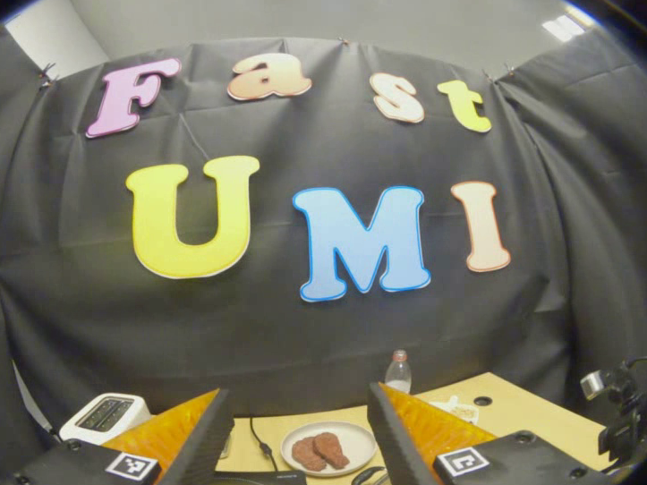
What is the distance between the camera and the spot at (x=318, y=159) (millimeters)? ~772mm
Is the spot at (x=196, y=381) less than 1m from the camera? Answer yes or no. yes
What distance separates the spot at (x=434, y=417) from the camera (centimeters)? ~9.6cm
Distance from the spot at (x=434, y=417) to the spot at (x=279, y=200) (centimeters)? ~67.7cm
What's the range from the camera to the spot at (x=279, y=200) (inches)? ~28.4in
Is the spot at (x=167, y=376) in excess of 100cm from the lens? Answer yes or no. no
